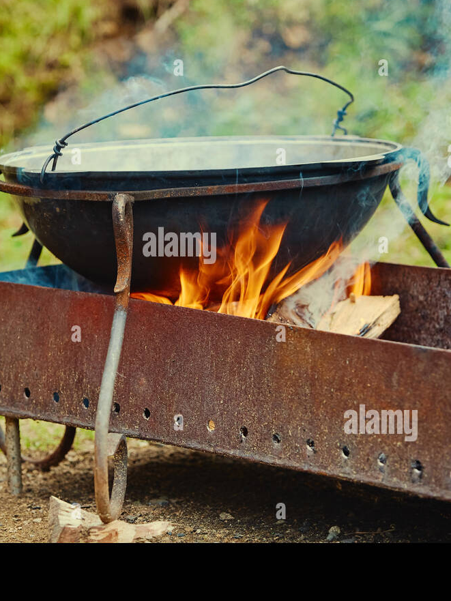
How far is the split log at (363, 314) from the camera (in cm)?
271.3
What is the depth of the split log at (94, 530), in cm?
230.3
